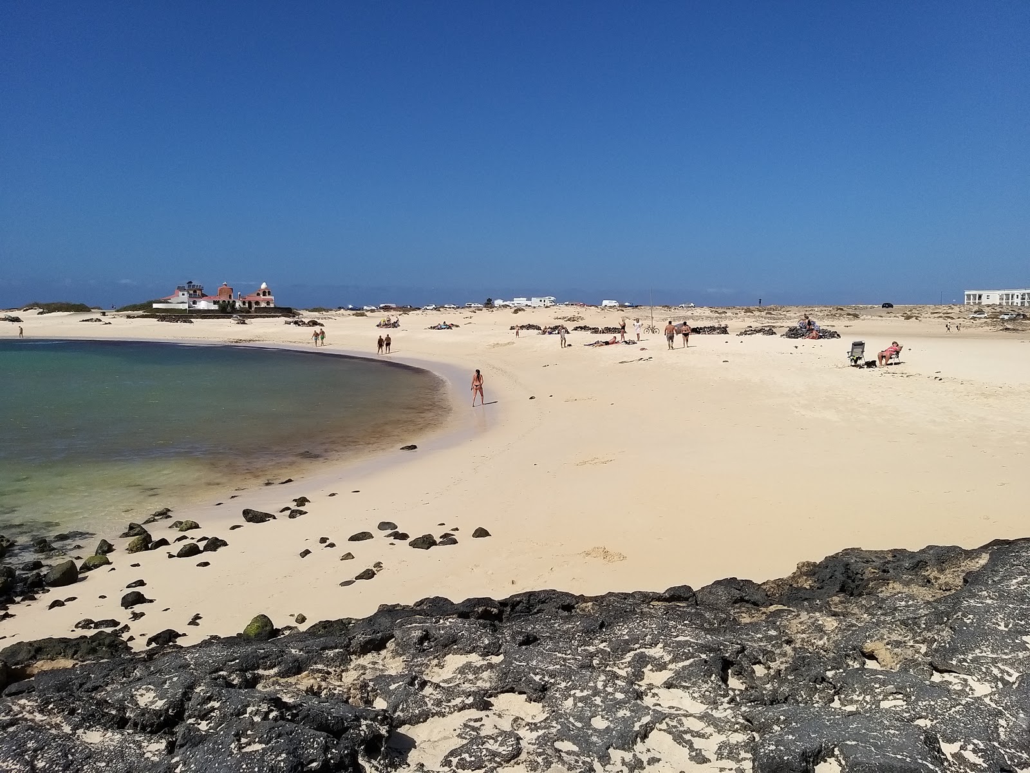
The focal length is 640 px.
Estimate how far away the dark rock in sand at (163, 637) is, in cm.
589.1
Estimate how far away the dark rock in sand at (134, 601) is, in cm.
692.2
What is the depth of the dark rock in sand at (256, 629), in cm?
579.7
